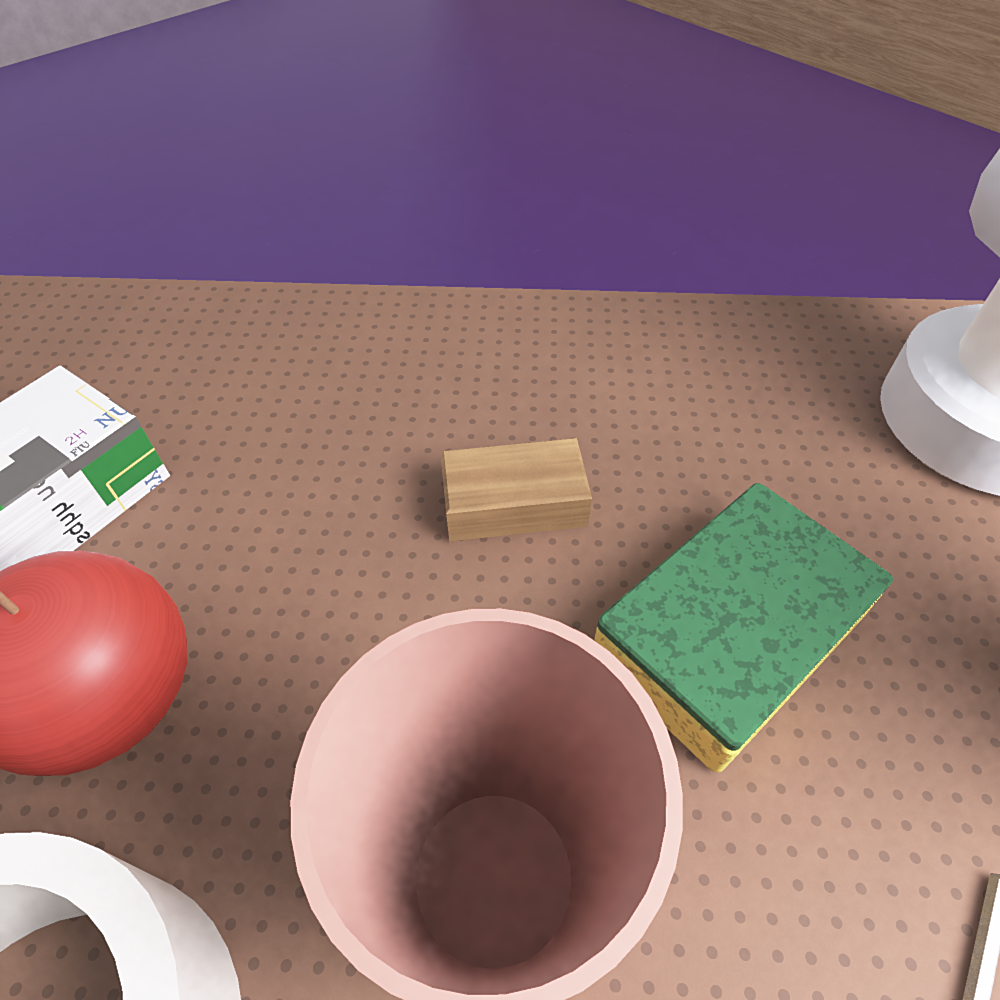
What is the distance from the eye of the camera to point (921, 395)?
0.30m

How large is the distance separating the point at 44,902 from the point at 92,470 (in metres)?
0.15

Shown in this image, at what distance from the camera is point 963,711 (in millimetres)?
247

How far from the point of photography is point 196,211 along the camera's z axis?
209.8 cm

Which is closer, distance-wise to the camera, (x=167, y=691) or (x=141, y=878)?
(x=141, y=878)

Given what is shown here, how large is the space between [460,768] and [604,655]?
3.09 inches

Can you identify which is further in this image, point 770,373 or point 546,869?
point 770,373

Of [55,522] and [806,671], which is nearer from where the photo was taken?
[806,671]

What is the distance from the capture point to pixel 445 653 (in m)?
0.17

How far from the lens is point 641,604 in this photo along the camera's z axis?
0.790 ft

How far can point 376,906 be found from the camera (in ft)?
0.52

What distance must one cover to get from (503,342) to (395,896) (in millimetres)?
256

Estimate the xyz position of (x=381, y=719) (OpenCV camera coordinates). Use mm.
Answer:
(-27, 50, 166)

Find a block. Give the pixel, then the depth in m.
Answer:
(515, 489), 0.279 m

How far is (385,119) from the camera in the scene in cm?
243.3

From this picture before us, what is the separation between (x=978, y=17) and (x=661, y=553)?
2837 mm

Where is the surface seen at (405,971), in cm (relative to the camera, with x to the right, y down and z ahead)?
(-1.6, 8.1, 12.5)

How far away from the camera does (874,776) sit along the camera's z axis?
0.767ft
